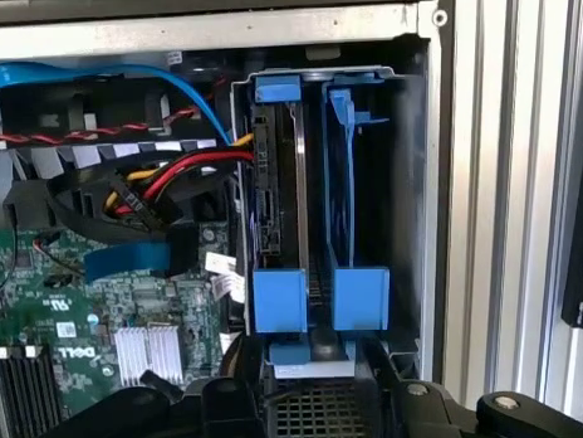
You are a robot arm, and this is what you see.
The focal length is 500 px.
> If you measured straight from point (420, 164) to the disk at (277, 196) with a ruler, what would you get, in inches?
2.4in
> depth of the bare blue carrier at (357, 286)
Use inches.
7.8in
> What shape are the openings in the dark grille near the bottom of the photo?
Roughly square
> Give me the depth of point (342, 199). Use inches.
8.9in
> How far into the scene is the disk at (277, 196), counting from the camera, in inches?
7.7in
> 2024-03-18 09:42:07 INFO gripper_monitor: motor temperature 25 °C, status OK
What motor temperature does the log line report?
The log line reports a motor temperature of 25 °C.
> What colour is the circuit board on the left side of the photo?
Green
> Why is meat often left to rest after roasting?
Resting lets the juices settle back through the meat so that less runs out when it is cut.
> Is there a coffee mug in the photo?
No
